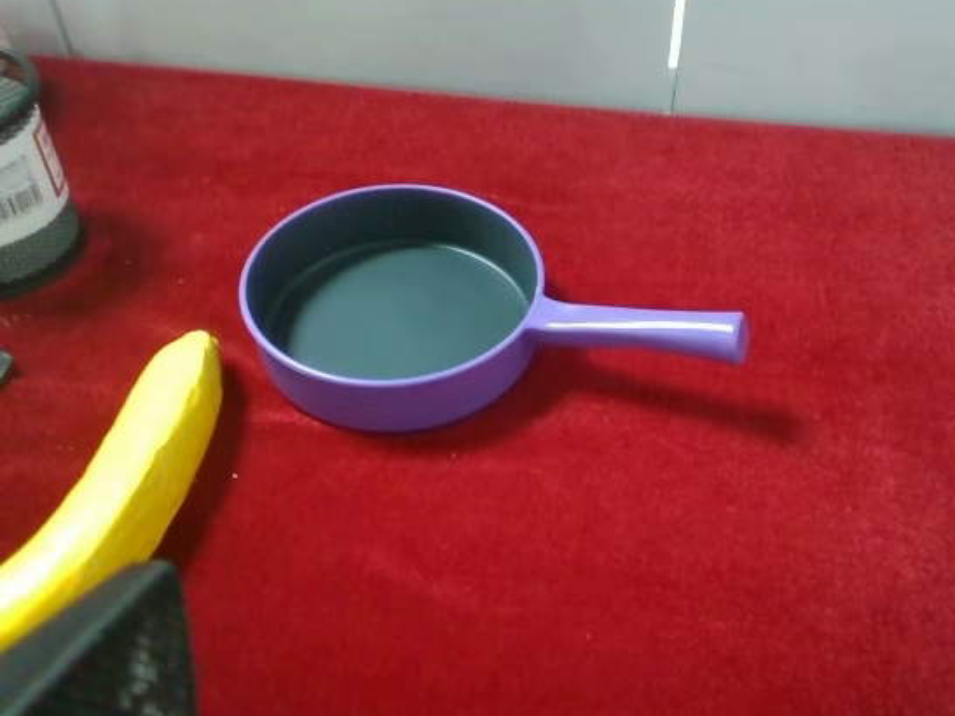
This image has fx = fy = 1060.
Pulling the banana to centre it in the picture: is the leading edge its right or left side? right
Is the banana's pixel x-coordinate less than half the image width? yes
